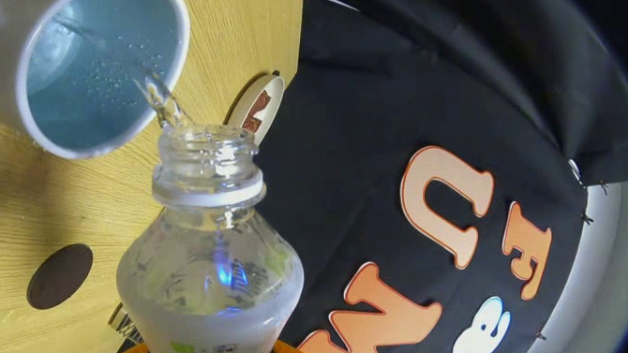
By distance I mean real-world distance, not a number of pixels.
Kindly provide the distance between the point at (77, 183) and the point at (285, 154). Roughly is fine.
0.56m.

What depth does the camera see the point at (285, 154) at? Roughly is fine.
0.76m.

How far off is the point at (428, 265) from whoever took this picture? Roughly is fine.
0.74m.

What's the range from the camera to the point at (436, 315)? Roughly is fine.
0.71m.

